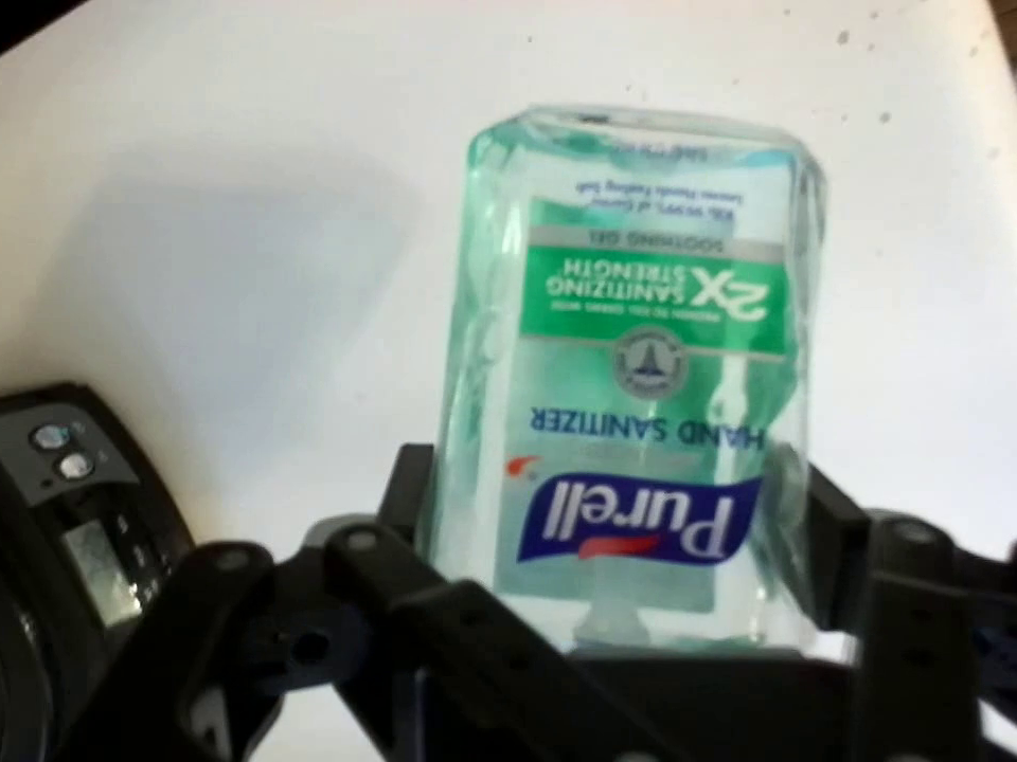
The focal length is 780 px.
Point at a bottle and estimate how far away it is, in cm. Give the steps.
Position in the image: (619, 479)
Opposite edges: (447, 374), (804, 384)
Span in the image = √((804 − 447)² + (384 − 374)²) = 357 px
Real span ≈ 6.6 cm
Distance = focal length × real span / span in the image = 780 × 6.6 / 357 = 14.4 cm
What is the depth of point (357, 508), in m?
0.291
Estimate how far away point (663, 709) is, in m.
0.087
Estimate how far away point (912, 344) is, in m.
0.236
